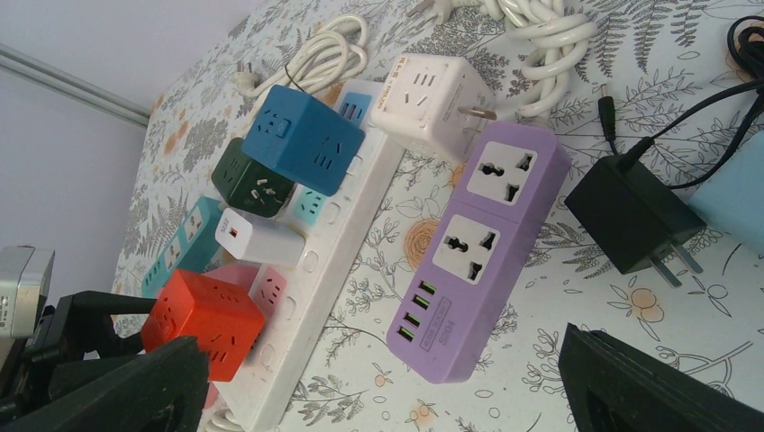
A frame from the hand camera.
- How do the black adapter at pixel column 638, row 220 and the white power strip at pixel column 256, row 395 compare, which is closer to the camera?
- The black adapter.
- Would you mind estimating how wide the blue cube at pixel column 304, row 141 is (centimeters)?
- Approx. 7.9 cm.
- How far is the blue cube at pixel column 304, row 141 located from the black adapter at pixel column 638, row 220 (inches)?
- Approx. 8.1 in.
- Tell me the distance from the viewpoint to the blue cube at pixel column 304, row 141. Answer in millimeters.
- Approx. 272 mm.
